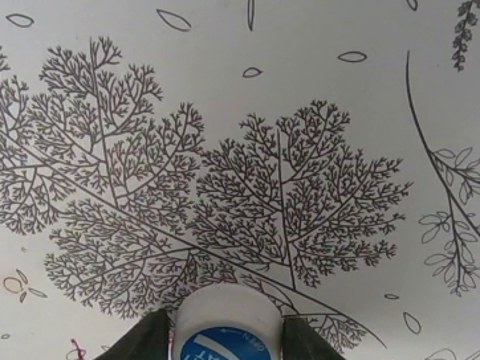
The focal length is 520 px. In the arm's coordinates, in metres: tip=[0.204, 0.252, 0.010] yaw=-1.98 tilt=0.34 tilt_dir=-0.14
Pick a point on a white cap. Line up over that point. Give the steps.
White cap: at (226, 339)
Going straight down, the gripper lands at: (224, 325)
Offset right in the picture ≈ 0.002 m
Offset up in the picture ≈ 0.006 m, ignoring height (the point only appears below the landing spot because of the viewpoint)
Picture right, in the arm's axes = (cos(yaw), sin(yaw)) = (cos(-1.98), sin(-1.98)) = (-0.398, -0.917)
Picture up, in the arm's axes = (-sin(yaw), cos(yaw)) = (0.917, -0.398)
Move = offset right × picture right + offset up × picture up = 0.002 × (-0.398, -0.917) + 0.006 × (0.917, -0.398) = (0.005, -0.004) m
Goal = tip + move = (0.204, 0.252) + (0.005, -0.004) = (0.209, 0.248) m
Length of the move = √(0.005² + (-0.004)²) = 0.006 m
Already lined up (within 0.02 m)? 0.006 < 0.02, so yes
